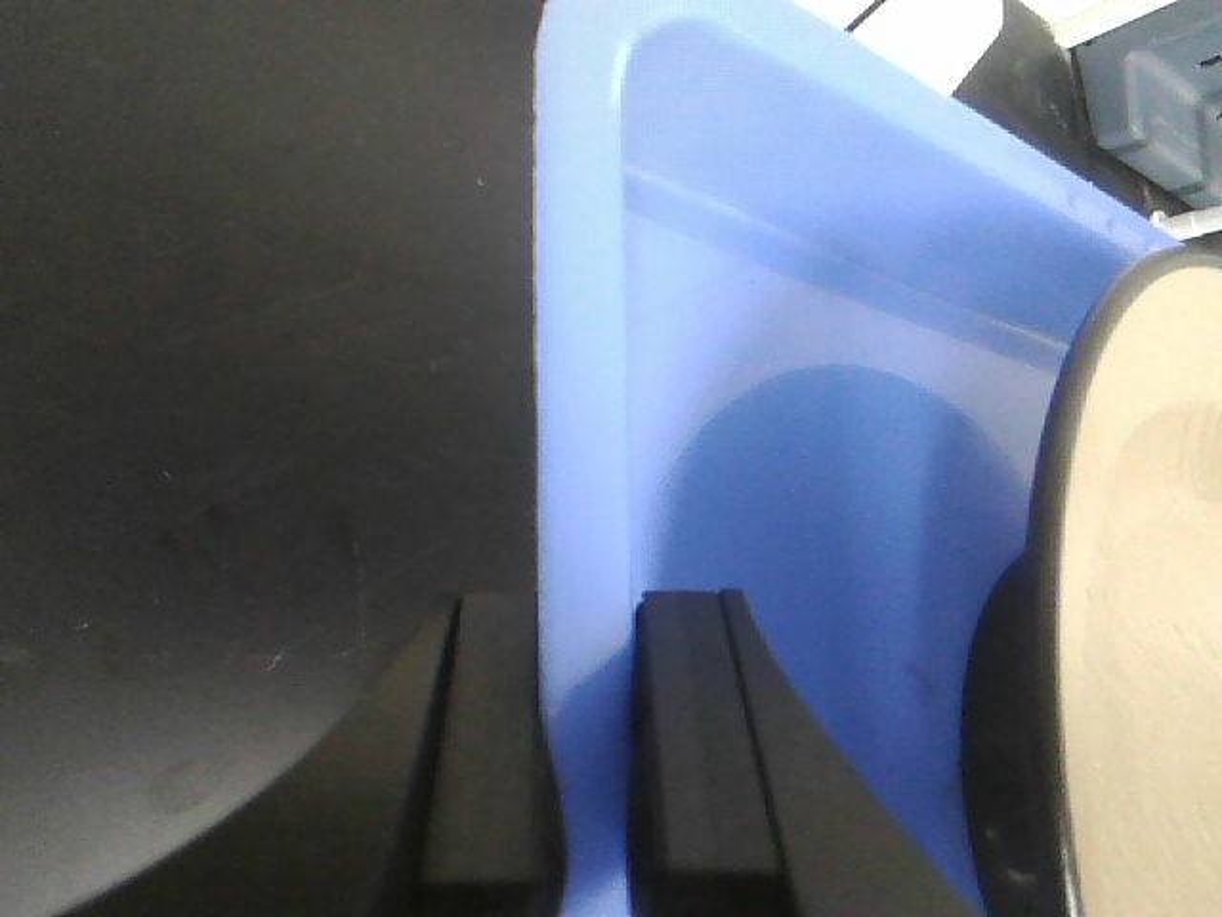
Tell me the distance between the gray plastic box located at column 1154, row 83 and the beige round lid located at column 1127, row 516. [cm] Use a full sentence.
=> Between the gray plastic box located at column 1154, row 83 and the beige round lid located at column 1127, row 516, the distance is 83.9 centimeters.
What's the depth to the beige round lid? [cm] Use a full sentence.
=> The depth at the beige round lid is 20.3 centimeters.
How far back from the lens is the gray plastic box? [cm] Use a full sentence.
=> Looking through the camera, the gray plastic box is about 86.3 centimeters away.
